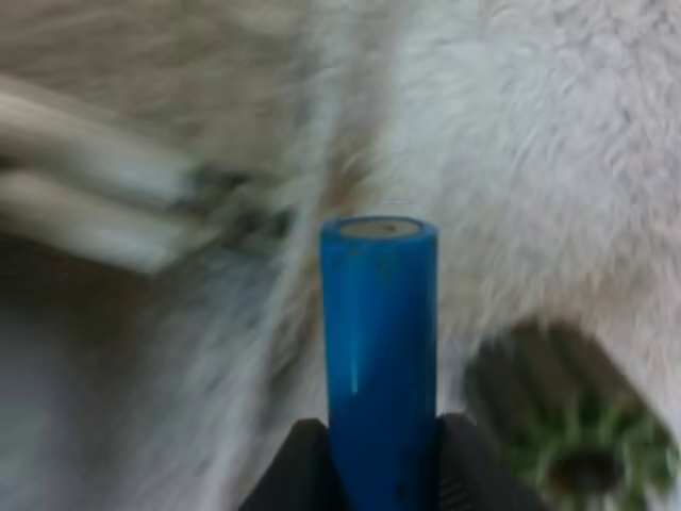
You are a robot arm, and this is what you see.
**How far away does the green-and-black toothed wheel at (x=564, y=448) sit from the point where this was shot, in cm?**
~13.5 centimeters.

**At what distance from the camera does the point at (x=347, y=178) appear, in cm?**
~14.7 centimeters.

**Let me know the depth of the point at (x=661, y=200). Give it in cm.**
~15.0 centimeters.

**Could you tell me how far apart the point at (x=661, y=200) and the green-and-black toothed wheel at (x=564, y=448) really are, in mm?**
~61 millimeters.

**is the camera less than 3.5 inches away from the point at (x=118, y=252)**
No.

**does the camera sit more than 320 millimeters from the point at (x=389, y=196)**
No.

